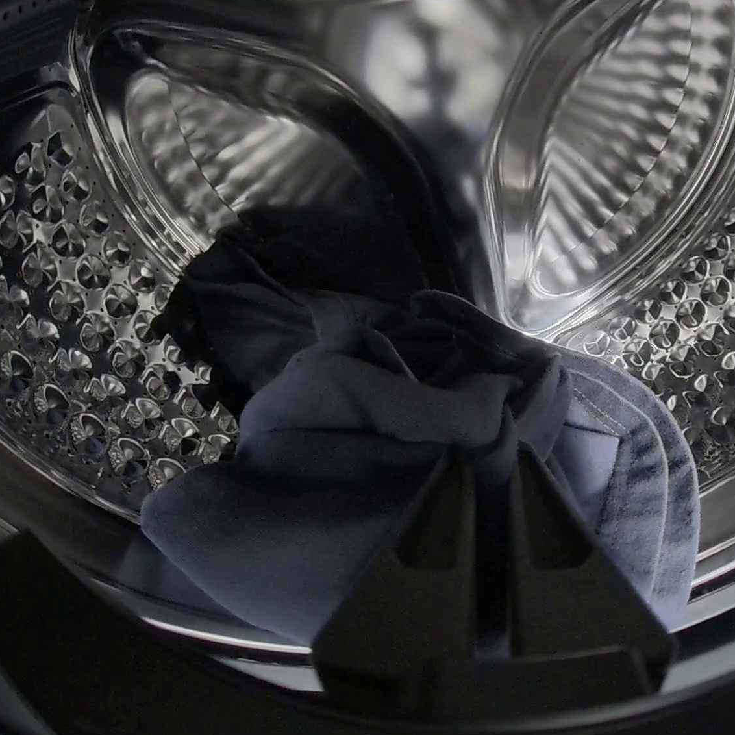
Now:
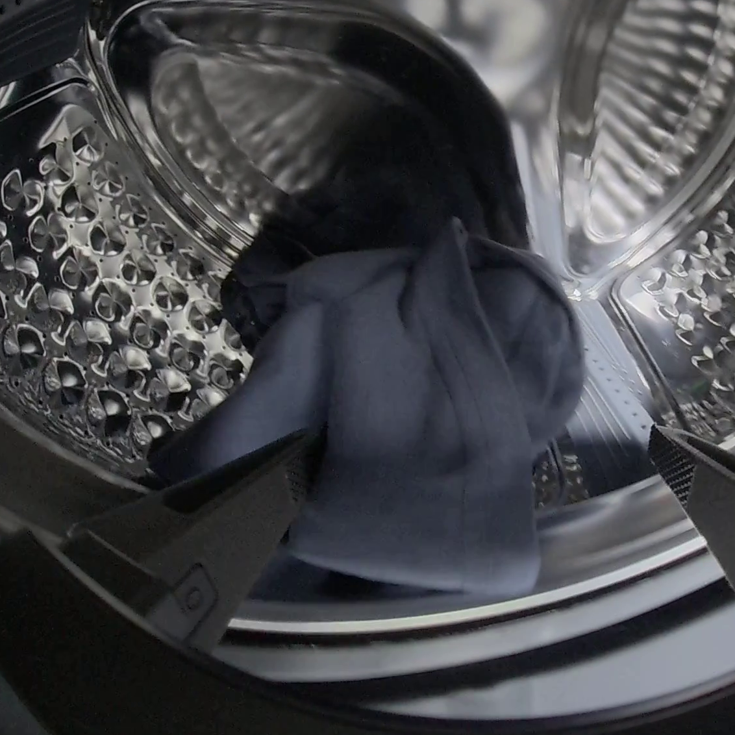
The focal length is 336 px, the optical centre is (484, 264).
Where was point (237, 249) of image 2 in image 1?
[188, 260]
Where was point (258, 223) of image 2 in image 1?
[213, 238]
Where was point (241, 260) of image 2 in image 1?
[191, 267]
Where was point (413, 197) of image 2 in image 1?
[357, 237]
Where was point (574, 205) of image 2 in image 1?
[519, 260]
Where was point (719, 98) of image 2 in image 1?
[682, 166]
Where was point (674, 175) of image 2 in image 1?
[629, 237]
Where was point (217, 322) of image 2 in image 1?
[160, 335]
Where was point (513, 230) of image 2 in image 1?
[452, 280]
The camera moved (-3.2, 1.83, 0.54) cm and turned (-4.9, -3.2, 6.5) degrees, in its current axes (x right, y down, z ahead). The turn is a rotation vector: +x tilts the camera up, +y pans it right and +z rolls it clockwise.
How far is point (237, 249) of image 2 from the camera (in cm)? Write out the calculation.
In image 1: (188, 260)
Lens distortion: too large to triangulate
Estimated depth ≈ 23.2 cm
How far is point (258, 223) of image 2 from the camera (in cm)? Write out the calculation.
In image 1: (213, 238)
Lens distortion: too large to triangulate
Estimated depth ≈ 23.7 cm
